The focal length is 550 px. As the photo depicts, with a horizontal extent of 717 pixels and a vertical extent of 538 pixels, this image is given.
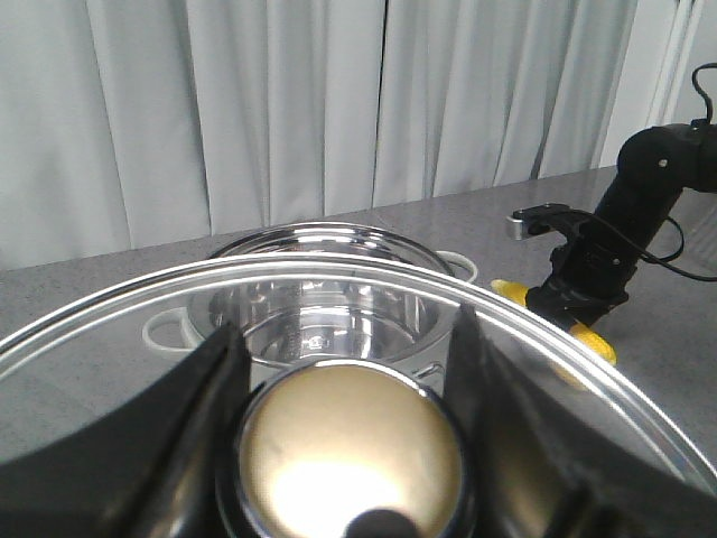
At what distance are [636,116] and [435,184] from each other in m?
0.50

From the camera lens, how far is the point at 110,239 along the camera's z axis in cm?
78.1

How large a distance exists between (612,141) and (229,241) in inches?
33.00

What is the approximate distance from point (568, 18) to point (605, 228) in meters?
0.61

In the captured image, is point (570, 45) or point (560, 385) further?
point (570, 45)

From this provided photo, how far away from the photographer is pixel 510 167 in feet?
3.50

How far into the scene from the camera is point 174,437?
7.7cm

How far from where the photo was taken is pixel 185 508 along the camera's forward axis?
3.10 inches

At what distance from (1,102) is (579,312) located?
0.70 m

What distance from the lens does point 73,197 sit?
73.3 centimetres

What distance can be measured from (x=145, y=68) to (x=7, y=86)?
6.11 inches

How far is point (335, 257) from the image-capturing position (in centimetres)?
19.8

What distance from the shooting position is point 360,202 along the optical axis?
949 millimetres

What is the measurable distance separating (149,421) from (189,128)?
2.423ft

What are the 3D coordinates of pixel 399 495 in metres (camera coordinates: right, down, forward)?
(0.006, 0.040, 0.087)

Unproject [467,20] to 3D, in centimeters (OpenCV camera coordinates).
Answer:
(17.1, -35.2, 87.2)

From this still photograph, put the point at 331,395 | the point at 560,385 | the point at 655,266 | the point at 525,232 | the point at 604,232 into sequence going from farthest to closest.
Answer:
the point at 655,266 → the point at 525,232 → the point at 604,232 → the point at 560,385 → the point at 331,395

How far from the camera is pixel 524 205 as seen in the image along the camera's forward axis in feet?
3.26

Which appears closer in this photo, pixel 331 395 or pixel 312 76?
pixel 331 395

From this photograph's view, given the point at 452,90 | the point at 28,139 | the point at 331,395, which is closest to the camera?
the point at 331,395

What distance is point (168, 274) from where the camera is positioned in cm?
17.9

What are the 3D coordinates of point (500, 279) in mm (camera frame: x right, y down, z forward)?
(194, 49, 759)

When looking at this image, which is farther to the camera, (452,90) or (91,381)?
(452,90)
